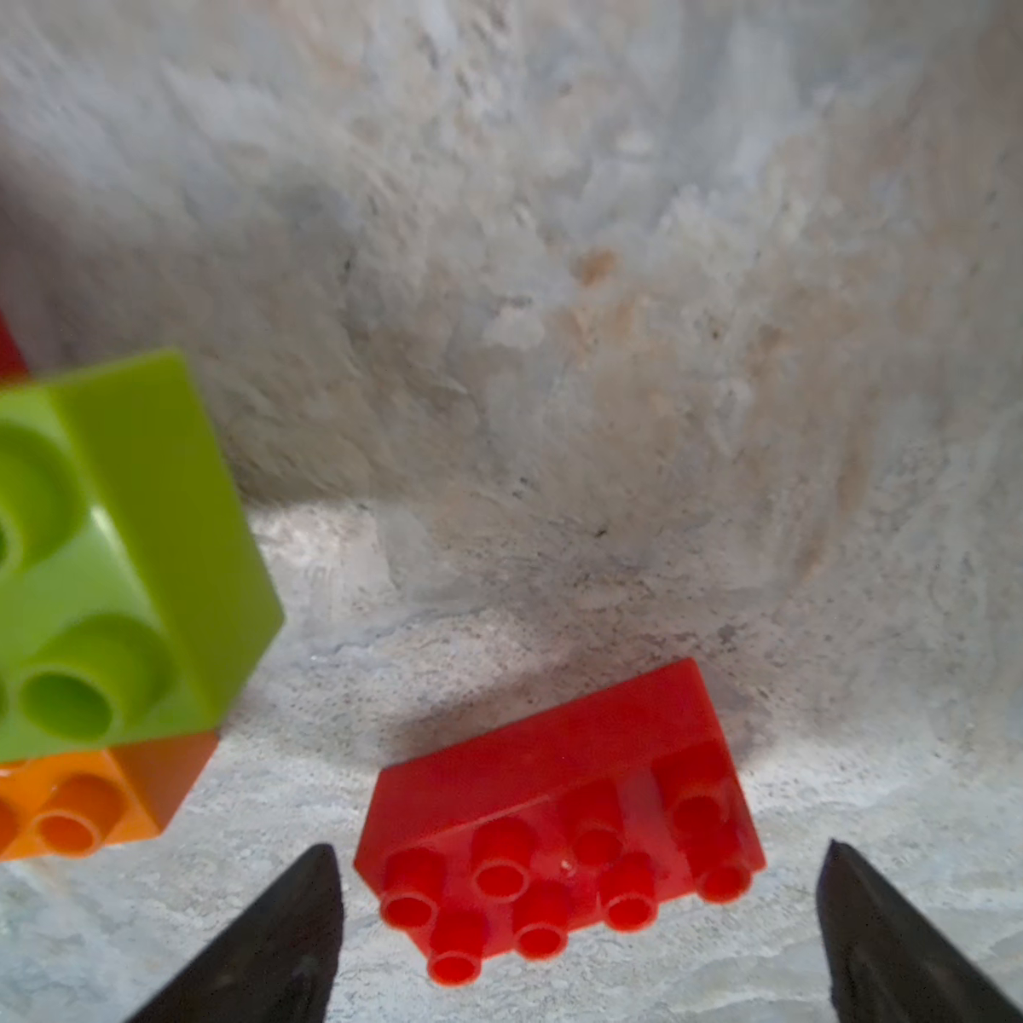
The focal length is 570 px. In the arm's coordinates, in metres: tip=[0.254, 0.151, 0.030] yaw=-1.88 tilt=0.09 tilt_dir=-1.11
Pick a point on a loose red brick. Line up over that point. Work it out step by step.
Loose red brick: pixel (556, 823)
Going straight down, the gripper lands at: (574, 868)
Offset right in the picture ≈ -0.003 m
Offset up in the picture ≈ 0.010 m
Picture right, in the arm's axes = (cos(yaw), sin(yaw)) = (cos(-1.88), sin(-1.88)) = (-0.304, -0.953)
Picture up, in the arm's axes = (-sin(yaw), cos(yaw)) = (0.953, -0.304)
Move = offset right × picture right + offset up × picture up = -0.003 × (-0.304, -0.953) + 0.010 × (0.953, -0.304) = (0.010, 0.000) m
Goal = tip + move = (0.254, 0.151) + (0.010, 0.000) = (0.264, 0.151) m
Distance to move = √(0.010² + 0.000²) = 0.010 m
Lined up before the move (within 0.02 m)? 0.010 < 0.02, so yes
